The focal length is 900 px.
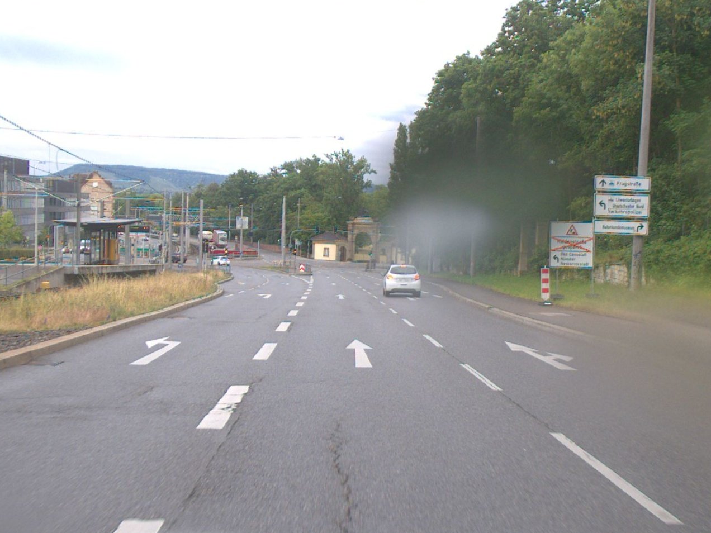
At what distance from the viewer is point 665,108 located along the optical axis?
40.2m

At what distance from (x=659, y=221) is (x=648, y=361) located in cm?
2502

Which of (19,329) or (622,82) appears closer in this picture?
(19,329)

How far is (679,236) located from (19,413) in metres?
32.4

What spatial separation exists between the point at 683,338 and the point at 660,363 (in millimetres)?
3985

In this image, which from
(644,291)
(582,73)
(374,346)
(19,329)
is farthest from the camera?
(582,73)

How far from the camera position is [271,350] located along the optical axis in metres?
16.3

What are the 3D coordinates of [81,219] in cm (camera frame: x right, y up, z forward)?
(-1800, 294, 5997)

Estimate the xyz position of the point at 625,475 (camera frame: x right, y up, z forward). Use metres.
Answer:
(2.05, -1.51, 6.80)

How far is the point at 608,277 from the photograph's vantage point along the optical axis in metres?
41.3

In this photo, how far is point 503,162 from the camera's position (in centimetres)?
7024

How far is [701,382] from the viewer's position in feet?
40.2

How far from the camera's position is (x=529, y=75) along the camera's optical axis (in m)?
69.2

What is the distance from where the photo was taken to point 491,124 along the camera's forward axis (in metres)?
73.7

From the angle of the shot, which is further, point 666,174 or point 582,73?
point 582,73

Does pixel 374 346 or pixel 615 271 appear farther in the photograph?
pixel 615 271

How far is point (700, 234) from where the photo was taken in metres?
34.9

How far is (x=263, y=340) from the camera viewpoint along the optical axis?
1814 centimetres

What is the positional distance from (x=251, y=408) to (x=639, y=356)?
8.24 meters

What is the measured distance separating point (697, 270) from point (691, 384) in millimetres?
20121

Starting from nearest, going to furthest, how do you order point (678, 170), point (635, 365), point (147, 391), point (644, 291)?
1. point (147, 391)
2. point (635, 365)
3. point (644, 291)
4. point (678, 170)

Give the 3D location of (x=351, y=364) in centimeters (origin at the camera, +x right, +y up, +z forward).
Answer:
(-7, -145, 1399)

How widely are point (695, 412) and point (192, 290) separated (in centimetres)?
3105
